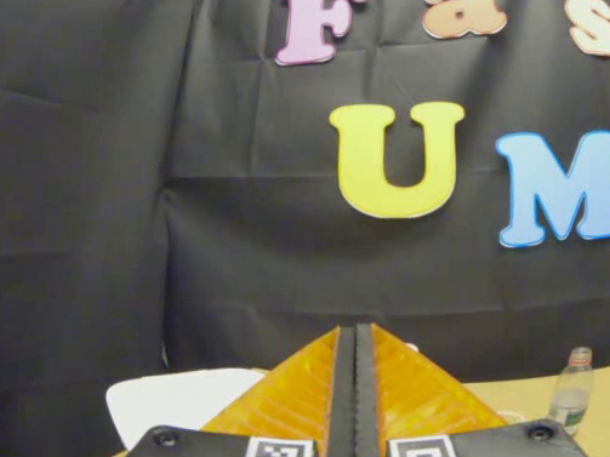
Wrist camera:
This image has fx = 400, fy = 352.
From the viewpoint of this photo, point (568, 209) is 79.5 centimetres away.
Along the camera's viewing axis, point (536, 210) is 82.6 centimetres out.
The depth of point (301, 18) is 110.2 centimetres.
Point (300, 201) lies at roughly 104.0 centimetres from the camera.
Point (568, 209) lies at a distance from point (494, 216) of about 19.6 centimetres.
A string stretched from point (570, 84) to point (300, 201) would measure 82.4 centimetres.
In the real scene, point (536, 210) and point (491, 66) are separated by 45.7 centimetres, point to point.
